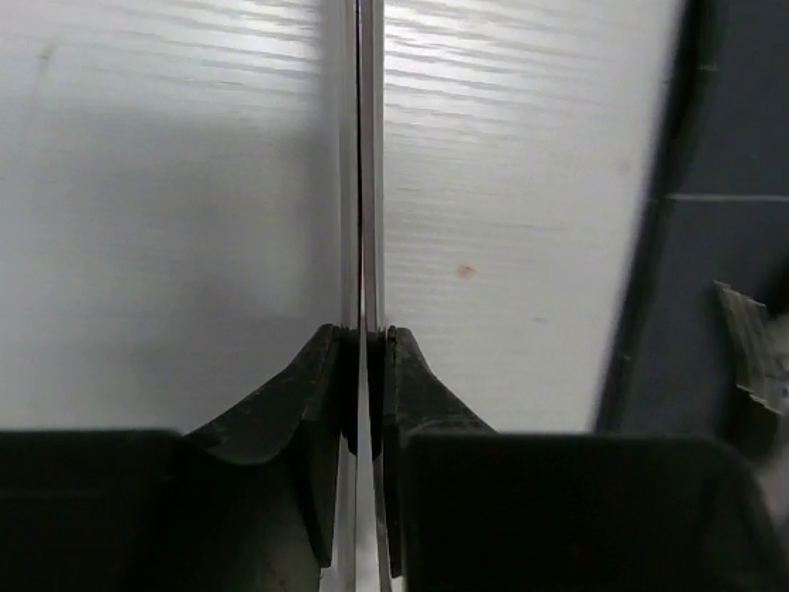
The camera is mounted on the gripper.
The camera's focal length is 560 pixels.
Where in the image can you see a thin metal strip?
x=364, y=146
